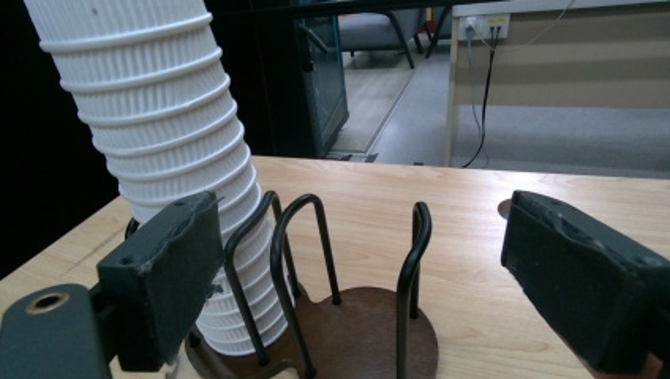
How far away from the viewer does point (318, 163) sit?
0.52 m

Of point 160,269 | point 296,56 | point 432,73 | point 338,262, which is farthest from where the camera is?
point 432,73

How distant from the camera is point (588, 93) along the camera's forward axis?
127.0 centimetres

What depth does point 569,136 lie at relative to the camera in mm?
1790

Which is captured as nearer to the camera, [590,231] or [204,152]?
[590,231]

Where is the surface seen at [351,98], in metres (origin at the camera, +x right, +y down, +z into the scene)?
(0.138, -0.709, 2.693)

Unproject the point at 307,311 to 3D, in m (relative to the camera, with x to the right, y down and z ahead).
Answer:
(-0.022, 0.103, 0.287)

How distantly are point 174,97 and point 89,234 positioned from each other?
15.27 inches

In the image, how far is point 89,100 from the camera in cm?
15.6

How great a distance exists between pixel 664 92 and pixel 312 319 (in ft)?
5.08

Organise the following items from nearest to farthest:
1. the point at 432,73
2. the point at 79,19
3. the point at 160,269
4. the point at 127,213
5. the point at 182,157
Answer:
the point at 160,269
the point at 79,19
the point at 182,157
the point at 127,213
the point at 432,73

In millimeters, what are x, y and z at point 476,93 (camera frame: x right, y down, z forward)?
(587, -392, 1410)

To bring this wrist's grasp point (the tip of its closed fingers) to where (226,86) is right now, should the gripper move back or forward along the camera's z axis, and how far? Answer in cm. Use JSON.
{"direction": "forward", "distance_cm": 7.3}

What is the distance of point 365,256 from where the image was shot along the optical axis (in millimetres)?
348

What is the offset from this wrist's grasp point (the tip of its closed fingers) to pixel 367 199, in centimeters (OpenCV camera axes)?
(3.3, 0.7, 31.8)

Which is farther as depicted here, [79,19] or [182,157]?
[182,157]

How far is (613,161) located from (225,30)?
1751mm

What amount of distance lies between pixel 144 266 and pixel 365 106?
99.85 inches

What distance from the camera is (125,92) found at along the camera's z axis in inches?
6.00

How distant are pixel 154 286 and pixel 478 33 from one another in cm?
147.6

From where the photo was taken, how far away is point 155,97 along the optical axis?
0.513ft

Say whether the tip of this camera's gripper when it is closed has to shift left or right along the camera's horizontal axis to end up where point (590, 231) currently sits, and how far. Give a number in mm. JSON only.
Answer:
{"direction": "right", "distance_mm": 43}

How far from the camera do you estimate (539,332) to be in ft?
0.85

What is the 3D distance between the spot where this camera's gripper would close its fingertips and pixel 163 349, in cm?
6.7

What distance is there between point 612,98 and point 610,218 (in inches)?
48.10

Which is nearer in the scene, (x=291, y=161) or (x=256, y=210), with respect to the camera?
(x=256, y=210)

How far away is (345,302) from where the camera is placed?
29.0 cm
